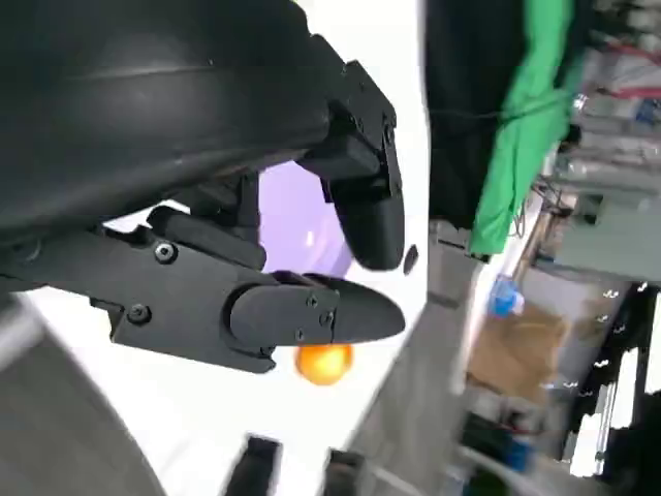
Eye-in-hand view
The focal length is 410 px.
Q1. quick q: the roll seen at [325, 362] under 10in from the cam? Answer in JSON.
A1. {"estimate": false}

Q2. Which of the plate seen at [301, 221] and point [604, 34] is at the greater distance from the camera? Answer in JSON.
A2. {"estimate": "point [604, 34]"}

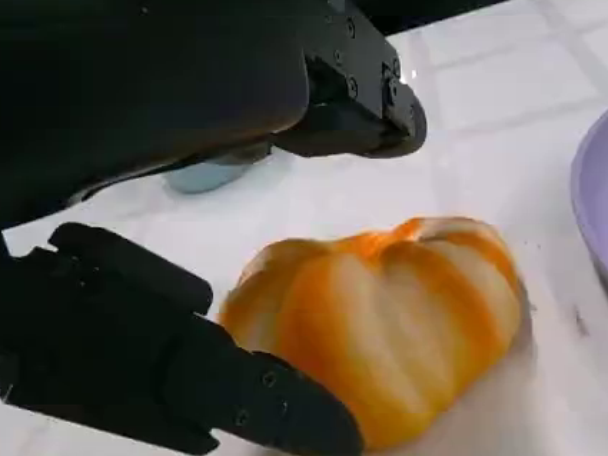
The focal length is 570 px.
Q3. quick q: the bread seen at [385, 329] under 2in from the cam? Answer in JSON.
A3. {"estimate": false}

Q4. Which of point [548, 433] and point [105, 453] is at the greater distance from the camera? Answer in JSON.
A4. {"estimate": "point [105, 453]"}

